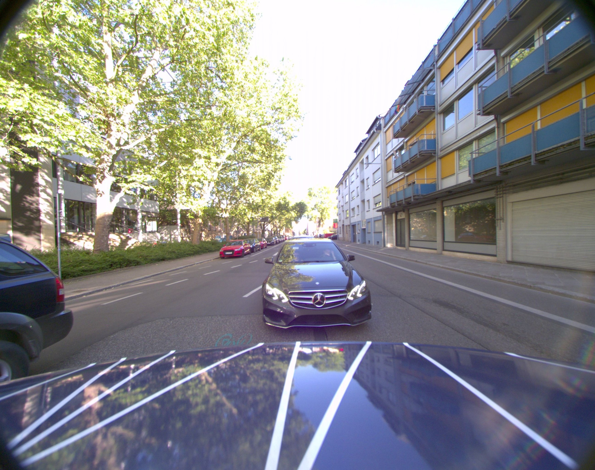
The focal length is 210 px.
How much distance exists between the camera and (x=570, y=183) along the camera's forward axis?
6.65 metres

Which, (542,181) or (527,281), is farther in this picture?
(542,181)

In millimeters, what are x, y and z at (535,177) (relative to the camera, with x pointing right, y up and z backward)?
(8660, 2190, -7644)

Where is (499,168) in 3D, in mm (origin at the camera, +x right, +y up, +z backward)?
(7229, 2494, -7526)

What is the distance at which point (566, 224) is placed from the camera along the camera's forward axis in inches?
271

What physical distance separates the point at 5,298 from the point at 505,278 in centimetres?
1105

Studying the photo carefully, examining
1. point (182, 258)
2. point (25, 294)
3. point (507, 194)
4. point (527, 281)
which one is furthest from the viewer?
point (182, 258)

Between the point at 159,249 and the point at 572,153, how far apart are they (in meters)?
19.6

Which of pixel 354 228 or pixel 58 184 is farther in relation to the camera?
pixel 354 228

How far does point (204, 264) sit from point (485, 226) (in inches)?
850

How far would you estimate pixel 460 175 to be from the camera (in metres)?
11.3

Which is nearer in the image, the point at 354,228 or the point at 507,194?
the point at 507,194

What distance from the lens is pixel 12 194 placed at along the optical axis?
12218 millimetres

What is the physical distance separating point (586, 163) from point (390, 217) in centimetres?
1456

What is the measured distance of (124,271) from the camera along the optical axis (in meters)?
10.2

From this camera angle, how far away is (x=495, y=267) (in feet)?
29.2

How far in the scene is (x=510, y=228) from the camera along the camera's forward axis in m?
8.74

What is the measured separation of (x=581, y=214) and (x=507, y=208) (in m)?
2.32

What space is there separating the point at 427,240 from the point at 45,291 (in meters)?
19.6

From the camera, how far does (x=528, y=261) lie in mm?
8059

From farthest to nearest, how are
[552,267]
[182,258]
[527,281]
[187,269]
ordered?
[182,258] > [187,269] > [552,267] > [527,281]

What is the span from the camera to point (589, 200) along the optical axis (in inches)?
249

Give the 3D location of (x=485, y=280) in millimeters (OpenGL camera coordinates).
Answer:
(6449, -1472, -7209)
